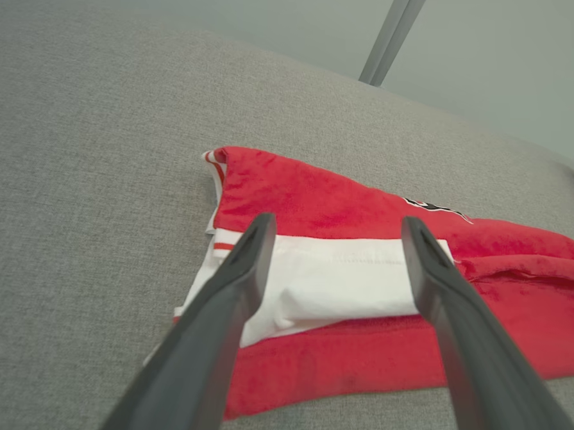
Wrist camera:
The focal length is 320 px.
[request] How far from the camera would you say pixel (94, 352) is? Answer in a sentence.
[reply] The depth is 15.0 cm.
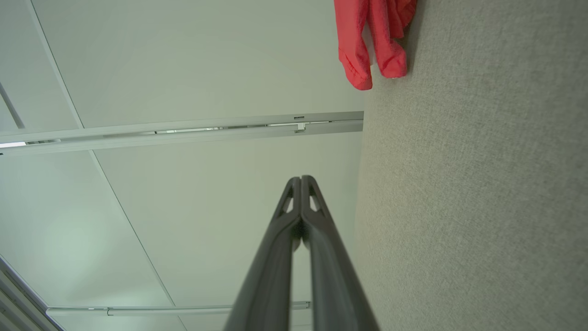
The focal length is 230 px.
[request] How far from the camera would you say pixel (466, 17) is? Answer in a sentence.
[reply] The depth is 13.5 cm.
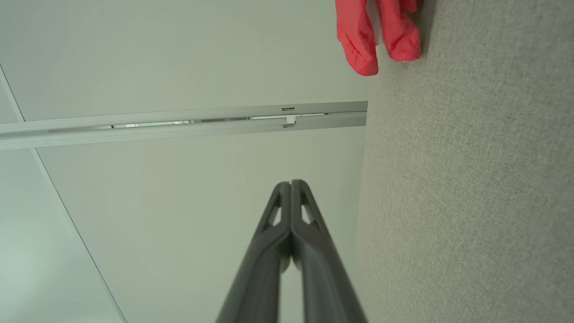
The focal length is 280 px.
[request] How far from the camera would you say pixel (461, 27) is? Answer in a sentence.
[reply] The depth is 16.4 cm.
